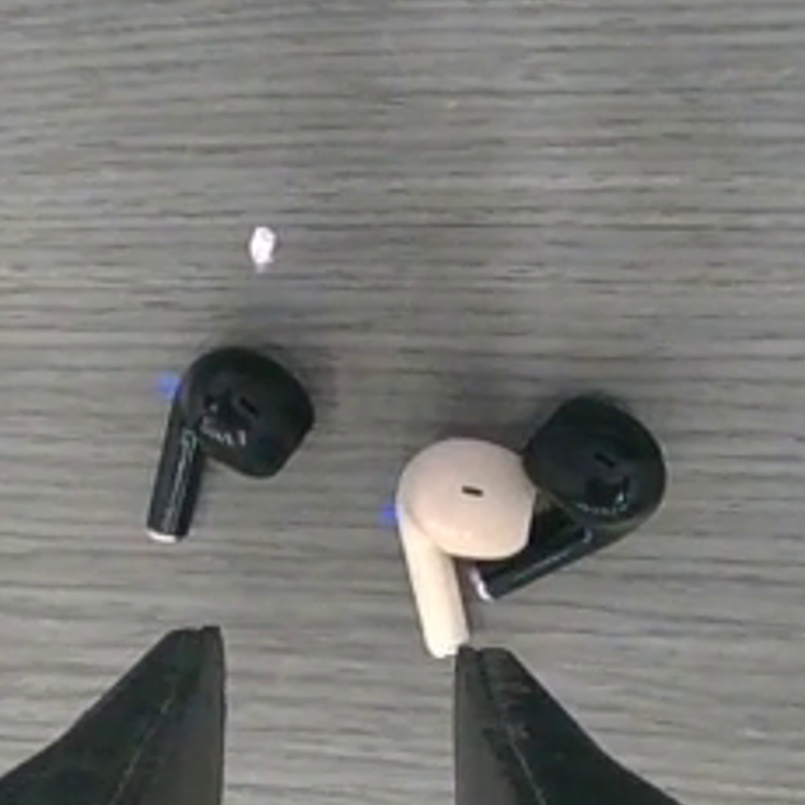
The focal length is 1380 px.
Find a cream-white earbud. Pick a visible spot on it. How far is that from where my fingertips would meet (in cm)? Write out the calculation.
Where the fingertips would meet: pixel (333, 682), depth ≈ 14.9 cm
Cream-white earbud: pixel (467, 491), depth ≈ 17.3 cm
Forward = object depth - fingertip depth = 17.3 - 14.9 = 2.4 cm
Right of the fingertips ≈ 1.6 cm
Down from the fingertips ≈ -2.1 cm
Distance = √(forward² + right² + down²) = √(2.4² + 1.6² + (-2.1)²) = 3.6 cm
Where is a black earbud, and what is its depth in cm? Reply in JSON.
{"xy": [239, 414], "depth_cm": 17.6}
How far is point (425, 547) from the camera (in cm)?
18.2
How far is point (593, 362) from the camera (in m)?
0.17
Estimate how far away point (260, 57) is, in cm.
17.2
